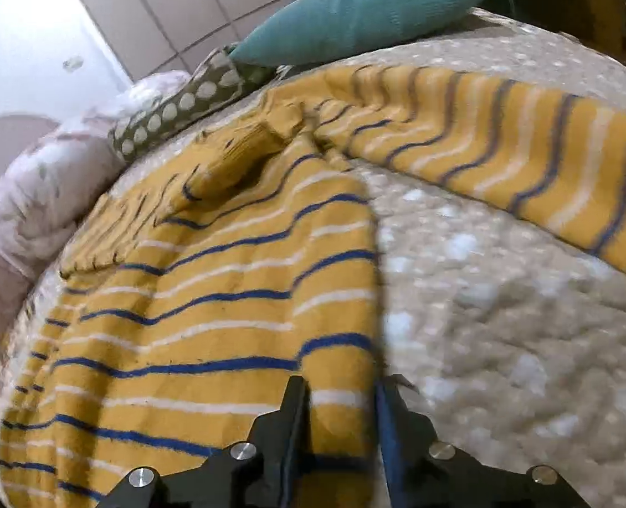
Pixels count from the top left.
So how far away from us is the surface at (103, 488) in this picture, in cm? 11.7 cm.
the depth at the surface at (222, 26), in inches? 70.6 in.
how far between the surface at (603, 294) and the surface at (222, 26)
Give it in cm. 238.0 cm.
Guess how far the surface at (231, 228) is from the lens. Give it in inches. 8.8 in.
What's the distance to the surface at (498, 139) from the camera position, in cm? 16.1 cm.
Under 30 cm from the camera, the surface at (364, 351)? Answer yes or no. Yes.
